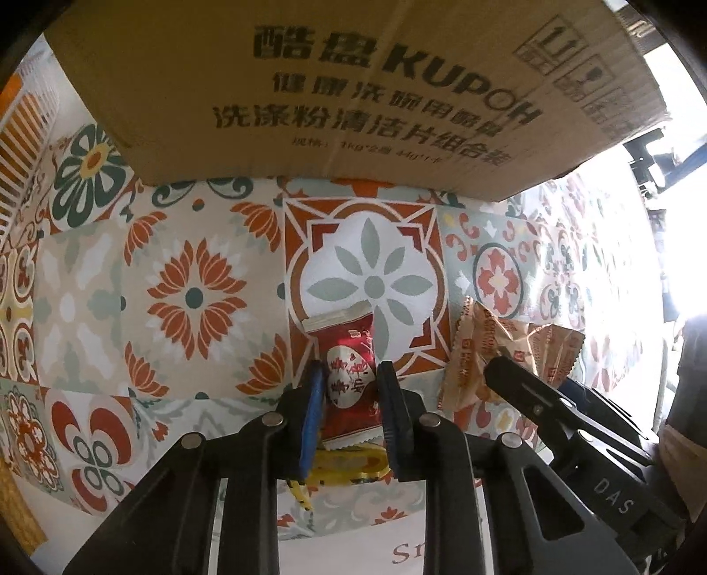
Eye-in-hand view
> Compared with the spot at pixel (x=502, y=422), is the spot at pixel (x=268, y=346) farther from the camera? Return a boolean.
false
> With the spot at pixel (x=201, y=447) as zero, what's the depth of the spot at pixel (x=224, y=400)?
0.055 meters
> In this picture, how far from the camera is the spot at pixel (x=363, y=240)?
0.142 meters
